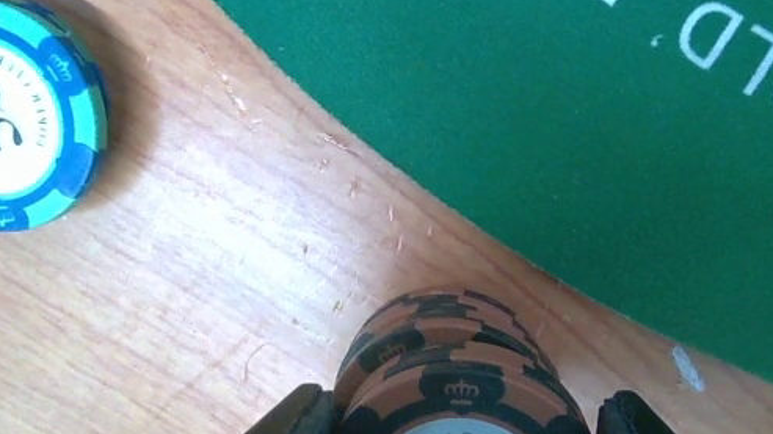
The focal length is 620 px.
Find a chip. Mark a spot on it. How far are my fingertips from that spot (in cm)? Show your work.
Where the fingertips would meet: pixel (470, 424), depth ≈ 9.5 cm
Chip: pixel (32, 82), depth ≈ 10.2 cm
Ahead = object depth − fingertip depth = 10.2 − 9.5 = 0.7 cm
Right of the fingertips ≈ -7.4 cm
Down from the fingertips ≈ -5.5 cm
Total distance = √(ahead² + right² + down²) = √(0.7² + (-7.4)² + (-5.5)²) = 9.2 cm
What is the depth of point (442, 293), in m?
0.112
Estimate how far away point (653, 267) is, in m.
0.109
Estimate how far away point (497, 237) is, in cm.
11.0
